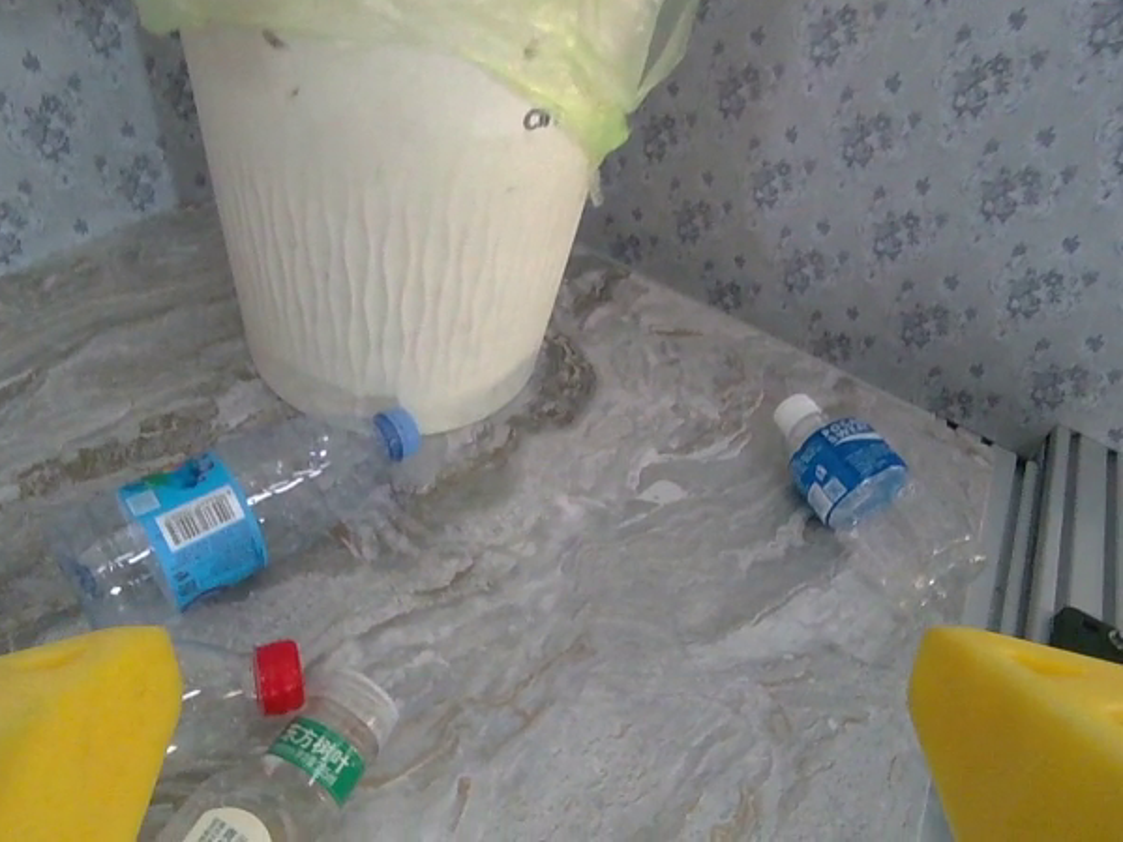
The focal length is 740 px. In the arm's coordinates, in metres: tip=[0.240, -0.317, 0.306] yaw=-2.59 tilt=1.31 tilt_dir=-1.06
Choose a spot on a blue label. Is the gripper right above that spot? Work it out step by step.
Blue label: at (192, 512)
Spot straight below the gripper: below the image
Error right in the image: about -0.139 m
Error up in the image: about 0.184 m
Image right, in the arm's axes = (cos(yaw), sin(yaw)) = (cos(-2.59), sin(-2.59)) = (-0.852, -0.524)
Image up, in the arm's axes = (-sin(yaw), cos(yaw)) = (0.524, -0.852)
Move = error right * image right + error up * image up = -0.139 * (-0.852, -0.524) + 0.184 * (0.524, -0.852) = (0.215, -0.084) m
Goal = tip + move = (0.240, -0.317) + (0.215, -0.084) = (0.455, -0.401) m
Length of the move = sqrt(0.215^2 + (-0.084)^2) = 0.231 m
Lined up (within 0.02 m)? 0.231 >= 0.02, so no
